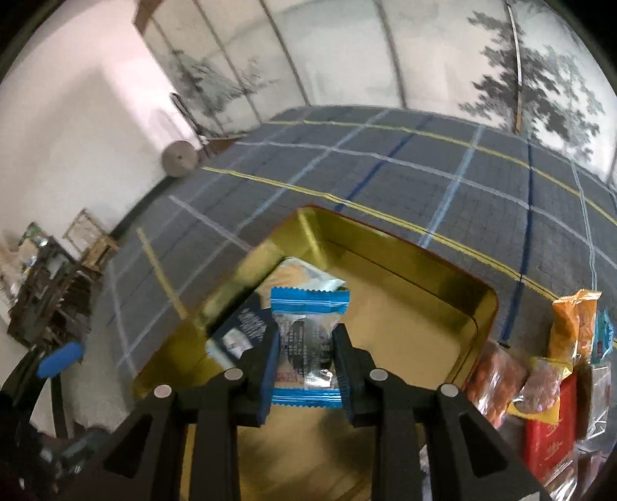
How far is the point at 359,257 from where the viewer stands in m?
0.21

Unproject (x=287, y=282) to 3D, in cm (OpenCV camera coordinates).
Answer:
(-1.4, 1.4, 20.2)

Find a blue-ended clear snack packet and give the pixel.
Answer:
(309, 339)

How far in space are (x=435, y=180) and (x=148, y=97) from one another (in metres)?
3.00

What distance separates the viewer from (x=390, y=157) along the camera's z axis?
29.7 cm

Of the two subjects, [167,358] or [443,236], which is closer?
[167,358]

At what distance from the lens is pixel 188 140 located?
2406 mm

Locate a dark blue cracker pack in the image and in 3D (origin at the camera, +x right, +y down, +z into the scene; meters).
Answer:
(247,328), at (-0.047, 0.051, 0.187)

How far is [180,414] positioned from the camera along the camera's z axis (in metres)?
0.06

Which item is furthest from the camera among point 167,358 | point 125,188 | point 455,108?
point 125,188

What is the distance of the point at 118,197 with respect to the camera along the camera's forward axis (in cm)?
215.1

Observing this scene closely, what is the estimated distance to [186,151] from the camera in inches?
93.92

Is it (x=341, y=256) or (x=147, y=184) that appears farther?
(x=147, y=184)

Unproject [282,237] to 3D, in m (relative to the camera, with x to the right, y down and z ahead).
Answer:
(-0.020, -0.026, 0.212)

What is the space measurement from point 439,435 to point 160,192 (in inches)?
128.72

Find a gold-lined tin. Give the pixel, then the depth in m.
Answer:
(420, 305), 0.170 m

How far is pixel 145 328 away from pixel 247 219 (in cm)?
20.5

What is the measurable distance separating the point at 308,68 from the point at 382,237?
1.13 meters

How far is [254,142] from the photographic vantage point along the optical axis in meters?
0.51

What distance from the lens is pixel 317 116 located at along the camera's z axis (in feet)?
1.60
